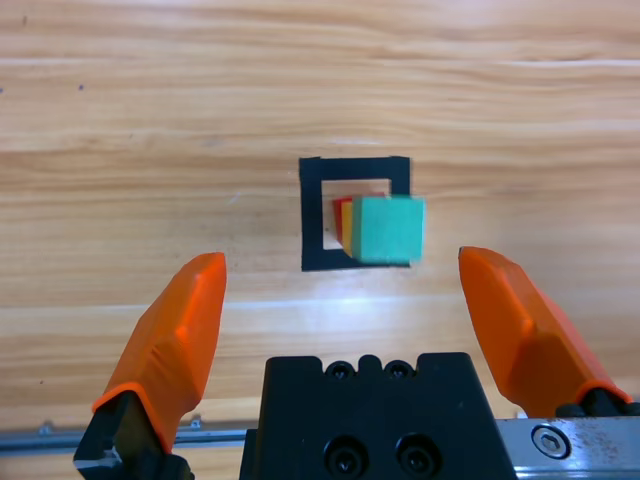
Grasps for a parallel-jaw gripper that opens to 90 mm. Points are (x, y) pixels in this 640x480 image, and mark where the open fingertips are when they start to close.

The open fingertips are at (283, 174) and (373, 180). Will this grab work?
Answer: No

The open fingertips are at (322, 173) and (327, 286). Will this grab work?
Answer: No

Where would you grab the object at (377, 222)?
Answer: [[337, 227], [425, 227]]

